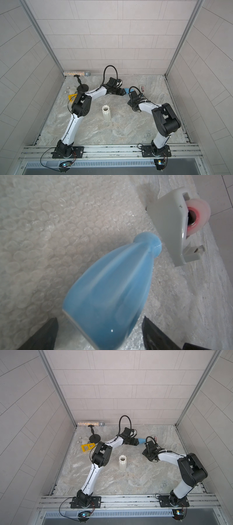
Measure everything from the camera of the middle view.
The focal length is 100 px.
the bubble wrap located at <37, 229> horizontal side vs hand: left
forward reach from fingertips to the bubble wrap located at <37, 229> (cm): 4
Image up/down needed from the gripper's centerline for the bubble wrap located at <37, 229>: up
